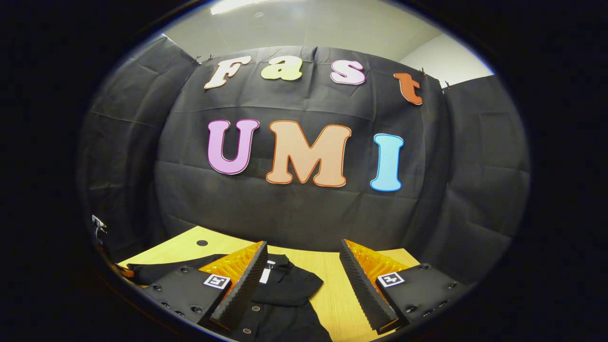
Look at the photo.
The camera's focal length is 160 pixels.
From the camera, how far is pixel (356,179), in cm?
71.3
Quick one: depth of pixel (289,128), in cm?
69.0
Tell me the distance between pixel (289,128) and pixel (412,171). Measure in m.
0.700
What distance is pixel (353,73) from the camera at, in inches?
26.5
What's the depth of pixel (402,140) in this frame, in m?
0.686
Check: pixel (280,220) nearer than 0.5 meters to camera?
No.
